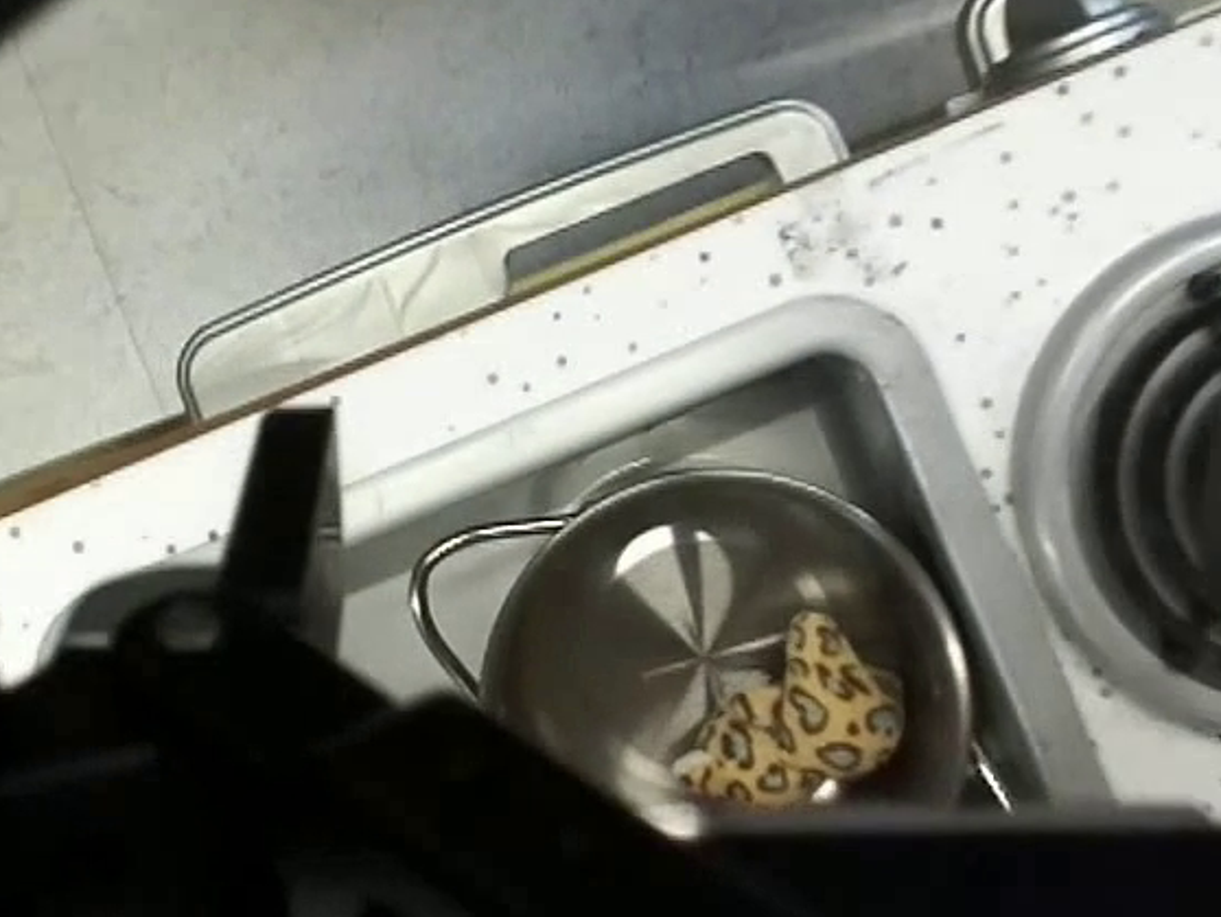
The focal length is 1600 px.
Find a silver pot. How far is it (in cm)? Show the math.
Location: (670, 576)
Opposite edges: (423, 635), (957, 635)
Span in the image = 957 - 423 = 534 px
Real span ≈ 14.1 cm
Depth = focal length · real span / span in the image = 1600 · 14.1 / 534 = 42.2 cm
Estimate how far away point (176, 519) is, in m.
0.42
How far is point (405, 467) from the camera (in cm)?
41.3
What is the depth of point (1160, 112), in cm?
39.6
